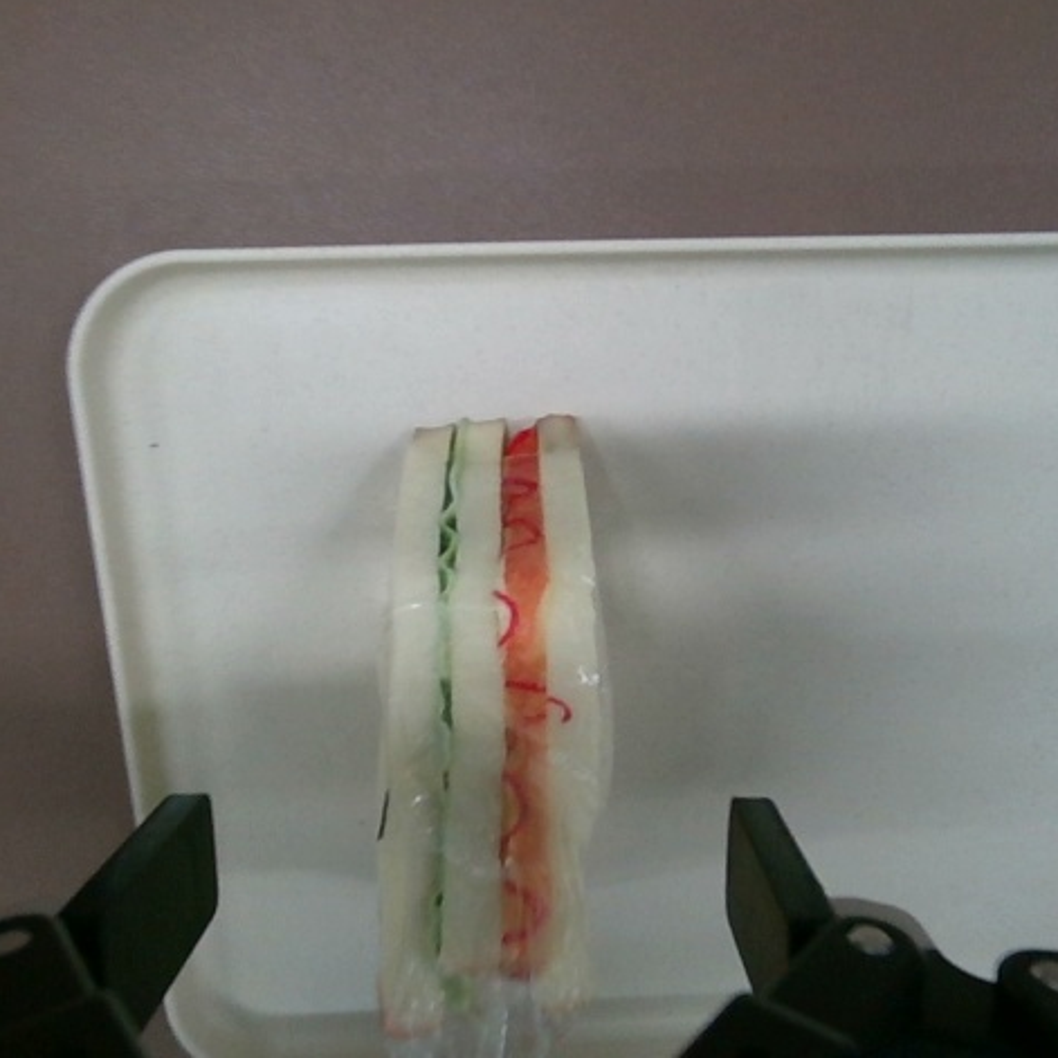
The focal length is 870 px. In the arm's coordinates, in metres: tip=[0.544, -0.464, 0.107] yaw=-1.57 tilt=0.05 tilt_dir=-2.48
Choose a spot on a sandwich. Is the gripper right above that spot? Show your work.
Sandwich: pixel (490, 746)
Going straight down, the gripper lands at: (482, 747)
Gap right in the picture ≈ 0.001 m
Gap up in the picture ≈ 0.000 m
Picture right, in the arm's axes = (cos(yaw), sin(yaw)) = (cos(-1.57), sin(-1.57)) = (0.001, -1.000)
Picture up, in the arm's axes = (-sin(yaw), cos(yaw)) = (1.000, 0.001)
Move = gap right · picture right + gap up · picture up = 0.001 · (0.001, -1.000) + 0.000 · (1.000, 0.001) = (0.000, -0.001) m
Goal = tip + move = (0.544, -0.464) + (0.000, -0.001) = (0.544, -0.465) m
Distance to move = √(0.000² + (-0.001)²) = 0.001 m
Lined up (within 0.02 m)? 0.001 < 0.02, so yes
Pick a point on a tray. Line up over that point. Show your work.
Tray: pixel (895, 542)
Going straight down, the gripper lands at: (482, 747)
Gap right in the picture ≈ 0.123 m
Gap up in the picture ≈ 0.026 m
Picture right, in the arm's axes = (cos(yaw), sin(yaw)) = (cos(-1.57), sin(-1.57)) = (0.001, -1.000)
Picture up, in the arm's axes = (-sin(yaw), cos(yaw)) = (1.000, 0.001)
Move = gap right · picture right + gap up · picture up = 0.123 · (0.001, -1.000) + 0.026 · (1.000, 0.001) = (0.026, -0.123) m
Goal = tip + move = (0.544, -0.464) + (0.026, -0.123) = (0.570, -0.587) m
Distance to move = √(0.026² + (-0.123)²) = 0.126 m
Already lined up (within 0.02 m)? 0.126 ≥ 0.02, so no
